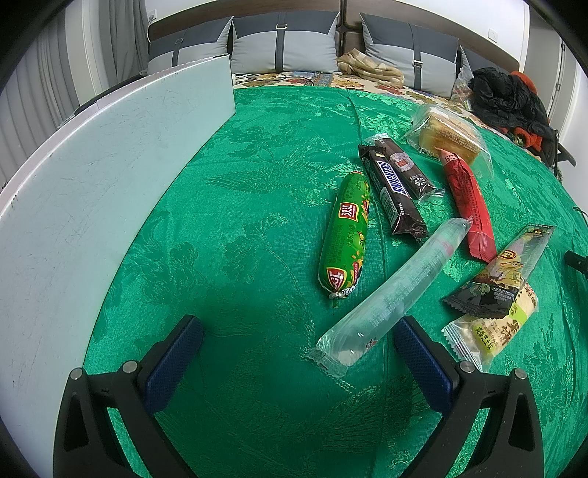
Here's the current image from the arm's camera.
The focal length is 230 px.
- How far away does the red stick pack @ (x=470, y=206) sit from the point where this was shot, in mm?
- 145 millimeters, roughly.
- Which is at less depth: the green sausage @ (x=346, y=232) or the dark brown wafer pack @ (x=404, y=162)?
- The green sausage is in front.
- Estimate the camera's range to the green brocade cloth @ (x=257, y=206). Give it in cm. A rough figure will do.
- 16 centimeters or so.
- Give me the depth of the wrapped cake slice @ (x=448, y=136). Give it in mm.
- About 186 millimeters.
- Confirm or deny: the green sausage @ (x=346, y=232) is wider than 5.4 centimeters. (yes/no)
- no
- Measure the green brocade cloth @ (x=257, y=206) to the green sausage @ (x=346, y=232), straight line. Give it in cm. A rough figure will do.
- roughly 7 centimeters
